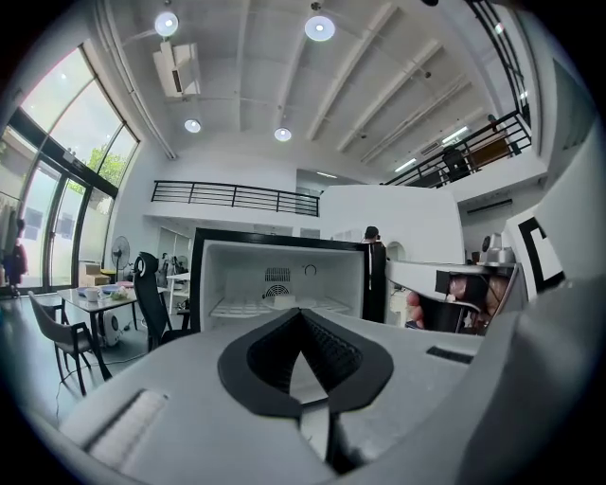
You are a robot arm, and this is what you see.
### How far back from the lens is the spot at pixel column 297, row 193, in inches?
about 185.4in

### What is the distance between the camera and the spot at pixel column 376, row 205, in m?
about 2.609m

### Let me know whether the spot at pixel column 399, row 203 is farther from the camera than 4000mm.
no

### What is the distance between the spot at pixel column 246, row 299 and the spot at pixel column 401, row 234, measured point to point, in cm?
about 243.5cm

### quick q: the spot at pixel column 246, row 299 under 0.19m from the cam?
no

